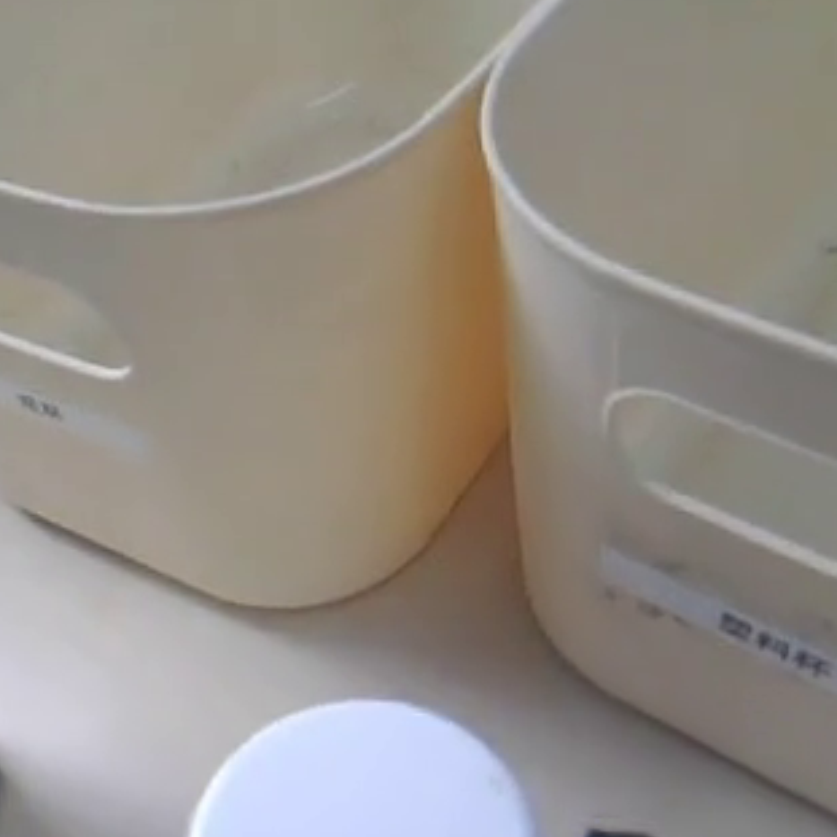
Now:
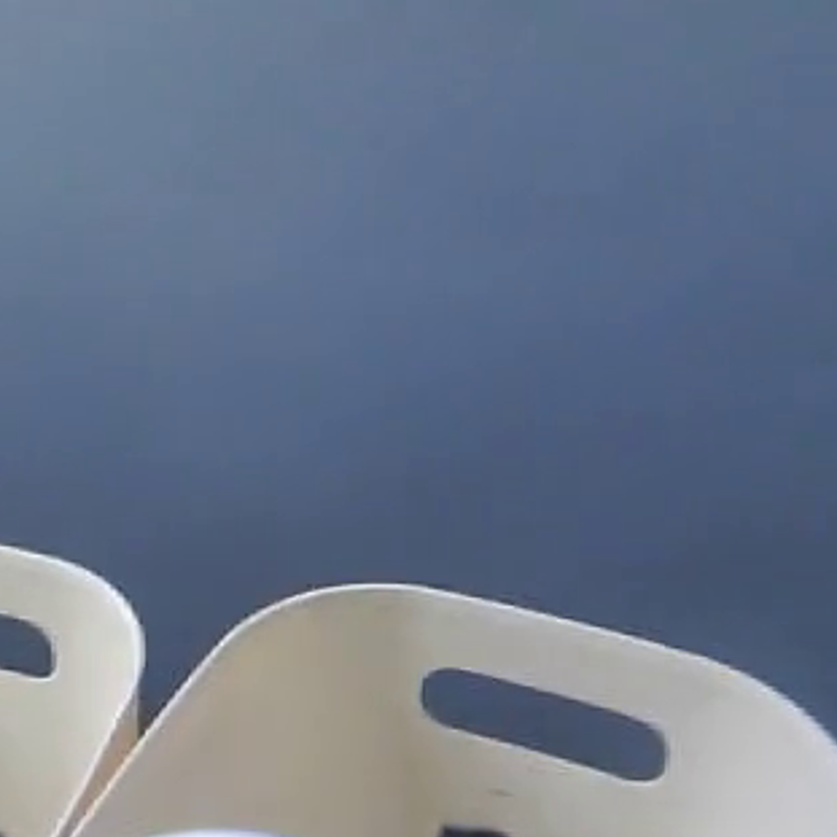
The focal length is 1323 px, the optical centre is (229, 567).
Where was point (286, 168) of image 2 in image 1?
out of view
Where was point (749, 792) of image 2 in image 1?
out of view
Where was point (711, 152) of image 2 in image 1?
out of view
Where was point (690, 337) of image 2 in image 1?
out of view
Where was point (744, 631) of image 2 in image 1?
out of view
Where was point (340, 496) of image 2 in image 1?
out of view
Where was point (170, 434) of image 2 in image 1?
out of view
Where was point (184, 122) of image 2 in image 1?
out of view
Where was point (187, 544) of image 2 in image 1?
out of view
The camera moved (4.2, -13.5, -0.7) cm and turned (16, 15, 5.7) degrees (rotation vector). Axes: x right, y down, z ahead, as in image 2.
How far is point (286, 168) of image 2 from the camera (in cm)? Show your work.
Match in image 1: out of view, so can't triangulate
Depth by eye ≈ 65.7 cm
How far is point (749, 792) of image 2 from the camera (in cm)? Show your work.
Match in image 1: out of view, so can't triangulate
Depth by eye ≈ 36.3 cm
